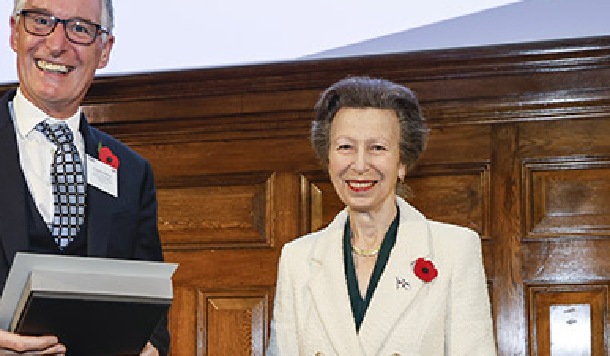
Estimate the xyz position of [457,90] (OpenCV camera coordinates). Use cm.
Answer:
(59, -34, 389)

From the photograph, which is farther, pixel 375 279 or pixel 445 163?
pixel 445 163

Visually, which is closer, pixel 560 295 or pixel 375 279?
pixel 375 279

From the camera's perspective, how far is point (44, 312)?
138cm

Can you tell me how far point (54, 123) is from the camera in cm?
176

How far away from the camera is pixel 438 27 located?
3.91 m

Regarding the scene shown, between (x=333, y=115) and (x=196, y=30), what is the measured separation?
2.07 m

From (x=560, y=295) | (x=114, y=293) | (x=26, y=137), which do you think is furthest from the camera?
(x=560, y=295)

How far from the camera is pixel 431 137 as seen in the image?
12.9ft

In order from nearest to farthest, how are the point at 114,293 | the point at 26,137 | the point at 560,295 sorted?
the point at 114,293
the point at 26,137
the point at 560,295

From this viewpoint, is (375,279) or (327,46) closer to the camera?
(375,279)

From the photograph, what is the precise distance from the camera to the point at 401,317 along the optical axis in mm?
1891

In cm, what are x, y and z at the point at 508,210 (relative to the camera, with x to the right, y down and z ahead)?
(77, 12, 383)

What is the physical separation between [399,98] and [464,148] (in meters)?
1.92

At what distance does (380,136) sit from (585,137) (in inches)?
80.9

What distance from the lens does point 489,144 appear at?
3.90 metres

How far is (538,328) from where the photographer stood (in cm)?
374

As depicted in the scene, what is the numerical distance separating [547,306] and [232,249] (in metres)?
1.26

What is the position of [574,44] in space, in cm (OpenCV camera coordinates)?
(99, -49, 373)

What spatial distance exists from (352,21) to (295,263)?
2.03m

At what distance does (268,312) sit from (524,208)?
3.53 ft

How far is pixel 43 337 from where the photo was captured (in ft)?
4.66

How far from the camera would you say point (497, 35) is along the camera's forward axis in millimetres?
3884
